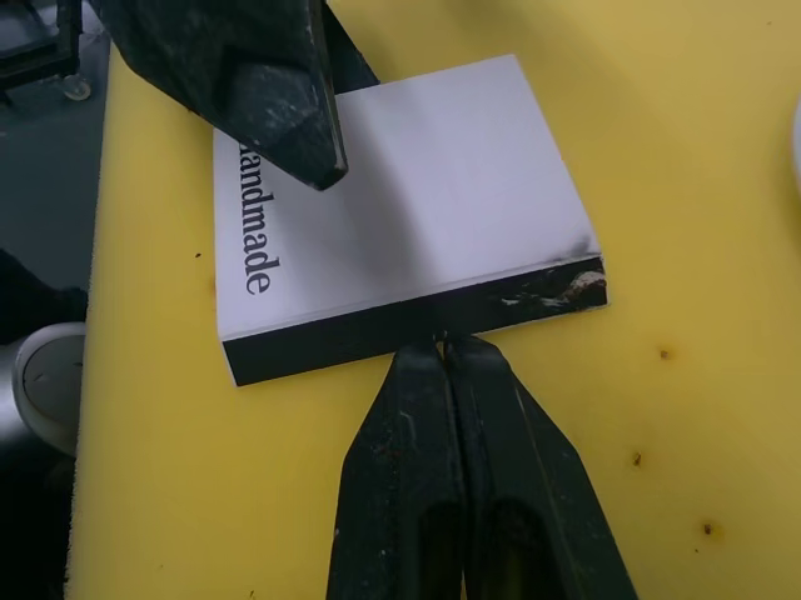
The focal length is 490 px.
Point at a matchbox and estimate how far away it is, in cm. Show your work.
Location: (401, 250)
Endpoints: (216, 255), (569, 177)
Size in pixels = √((569 − 216)² + (255 − 177)²) = 362 px
Real size ≈ 8.4 cm
Distance = focal length × real size ÷ size in pixels = 490 × 8.4 ÷ 362 = 11.4 cm
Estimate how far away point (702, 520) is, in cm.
8.8
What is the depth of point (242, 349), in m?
0.105
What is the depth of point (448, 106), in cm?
12.5
